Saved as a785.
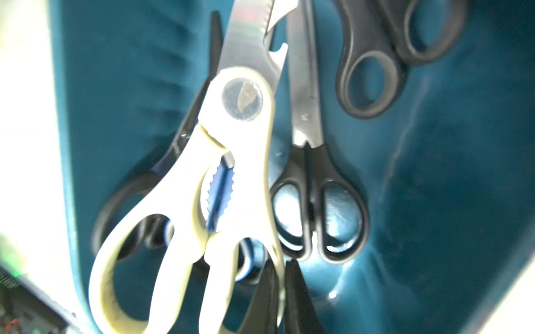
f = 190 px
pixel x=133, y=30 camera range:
9 centimeters
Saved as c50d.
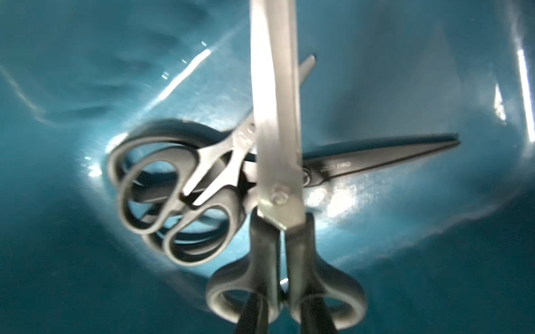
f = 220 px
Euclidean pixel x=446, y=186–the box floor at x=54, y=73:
19 centimeters
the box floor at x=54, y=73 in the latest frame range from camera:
9 centimeters
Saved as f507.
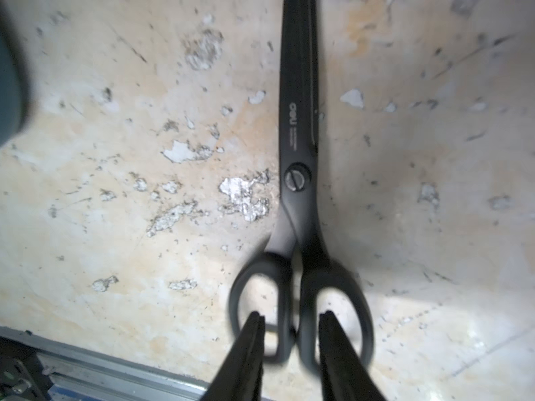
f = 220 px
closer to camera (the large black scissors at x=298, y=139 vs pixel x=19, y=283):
The large black scissors at x=298, y=139
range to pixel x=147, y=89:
9 centimeters
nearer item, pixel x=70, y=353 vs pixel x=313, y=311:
Pixel x=313, y=311
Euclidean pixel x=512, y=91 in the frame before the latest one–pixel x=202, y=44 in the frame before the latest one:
14 centimeters
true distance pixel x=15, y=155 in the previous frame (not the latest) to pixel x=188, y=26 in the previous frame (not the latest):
9 centimeters
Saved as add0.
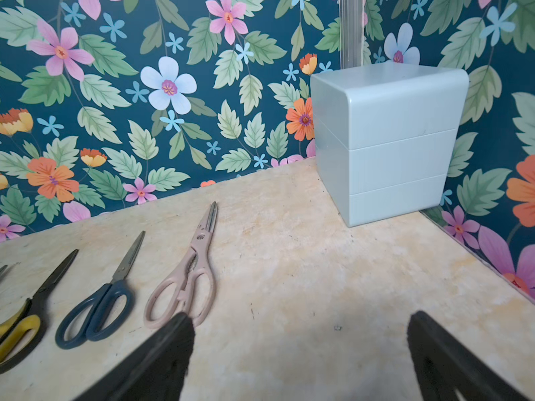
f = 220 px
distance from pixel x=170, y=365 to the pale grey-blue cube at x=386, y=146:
27 centimeters
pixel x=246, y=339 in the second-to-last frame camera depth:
8 centimeters
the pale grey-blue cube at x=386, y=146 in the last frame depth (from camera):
25 centimeters
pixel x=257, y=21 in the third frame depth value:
7 centimeters
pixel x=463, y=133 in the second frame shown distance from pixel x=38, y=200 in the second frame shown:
20 centimeters
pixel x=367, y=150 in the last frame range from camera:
25 centimeters
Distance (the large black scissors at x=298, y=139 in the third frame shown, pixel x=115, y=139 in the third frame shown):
8 centimeters
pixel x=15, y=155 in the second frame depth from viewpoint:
10 centimeters
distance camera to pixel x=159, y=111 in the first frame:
11 centimeters
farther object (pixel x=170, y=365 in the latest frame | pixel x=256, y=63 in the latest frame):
Pixel x=256, y=63 in the latest frame
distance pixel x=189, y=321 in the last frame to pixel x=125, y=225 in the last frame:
39 centimeters
